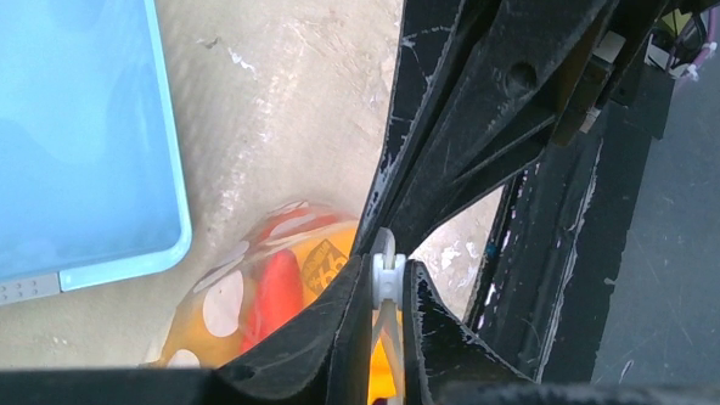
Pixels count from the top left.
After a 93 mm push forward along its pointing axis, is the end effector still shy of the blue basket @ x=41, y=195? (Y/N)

Y.

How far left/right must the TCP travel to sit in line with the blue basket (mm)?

Left: 233 mm.

